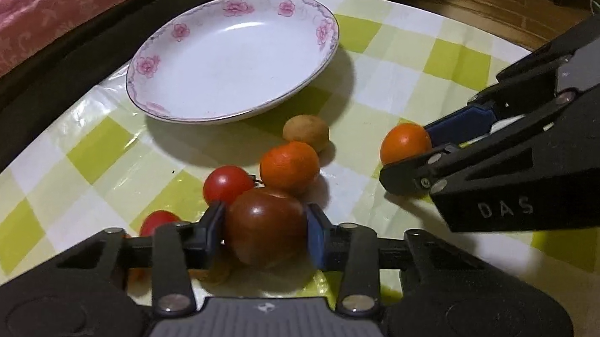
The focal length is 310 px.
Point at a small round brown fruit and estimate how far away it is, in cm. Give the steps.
Position in the image: (305, 128)
Edges: (286, 122), (329, 139)
Apparent size = sqrt((329 - 286)**2 + (139 - 122)**2) = 46 px
Physical size ~ 2.9 cm
Distance = focal length * physical size / apparent size = 310 * 2.9 / 46 = 19.5 cm
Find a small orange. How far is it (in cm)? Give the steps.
Position in the image: (289, 168)
Edges: (262, 157), (318, 174)
Apparent size = sqrt((318 - 262)**2 + (174 - 157)**2) = 59 px
Physical size ~ 3.3 cm
Distance = focal length * physical size / apparent size = 310 * 3.3 / 59 = 17.3 cm
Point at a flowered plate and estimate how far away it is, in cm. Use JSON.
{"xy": [231, 57], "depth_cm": 28.1}
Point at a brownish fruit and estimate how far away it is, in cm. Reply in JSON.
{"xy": [266, 221], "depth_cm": 12.7}
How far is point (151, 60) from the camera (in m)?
0.28
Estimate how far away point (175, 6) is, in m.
0.34
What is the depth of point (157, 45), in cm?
28.8
